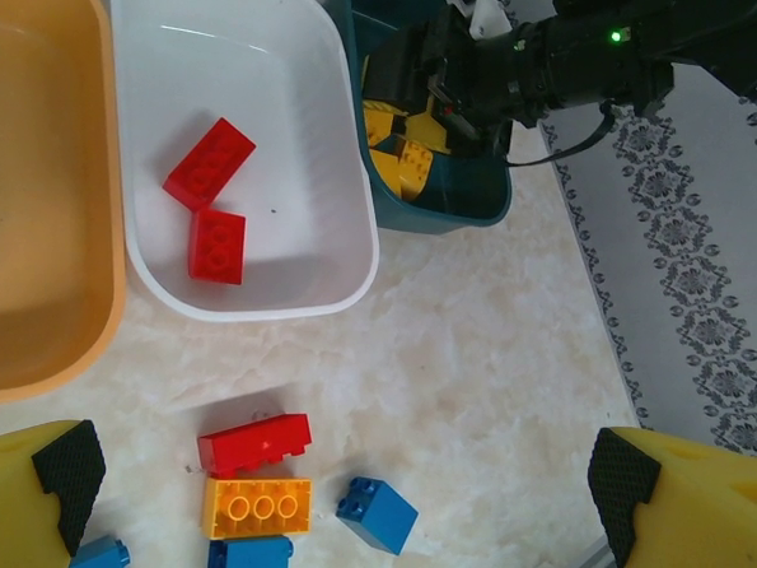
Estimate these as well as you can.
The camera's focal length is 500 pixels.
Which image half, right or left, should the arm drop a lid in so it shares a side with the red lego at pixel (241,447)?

left

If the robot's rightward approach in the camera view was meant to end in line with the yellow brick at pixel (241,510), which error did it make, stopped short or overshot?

overshot

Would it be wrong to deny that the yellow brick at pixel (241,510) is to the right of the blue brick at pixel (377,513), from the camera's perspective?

no

